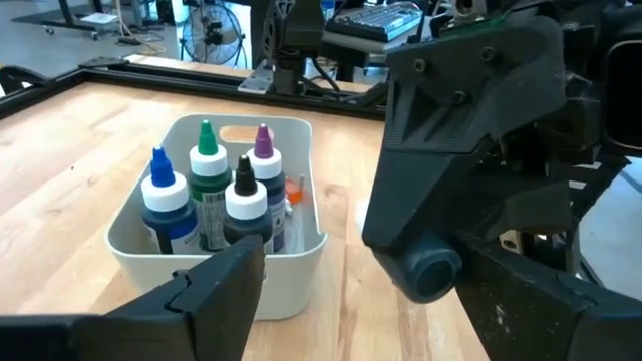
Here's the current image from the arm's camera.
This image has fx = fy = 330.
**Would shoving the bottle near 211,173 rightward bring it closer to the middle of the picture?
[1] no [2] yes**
[2]

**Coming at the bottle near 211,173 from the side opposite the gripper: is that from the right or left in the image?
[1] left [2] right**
[1]

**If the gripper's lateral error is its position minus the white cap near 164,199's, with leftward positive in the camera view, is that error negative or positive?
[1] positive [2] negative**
[2]

